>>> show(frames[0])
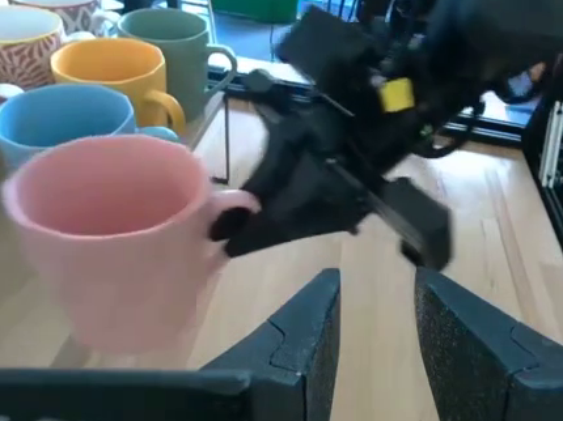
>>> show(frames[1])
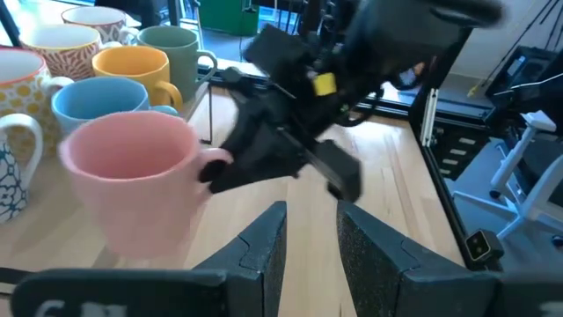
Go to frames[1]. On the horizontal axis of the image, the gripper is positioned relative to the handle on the right.
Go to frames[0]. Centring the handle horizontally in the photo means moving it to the right.
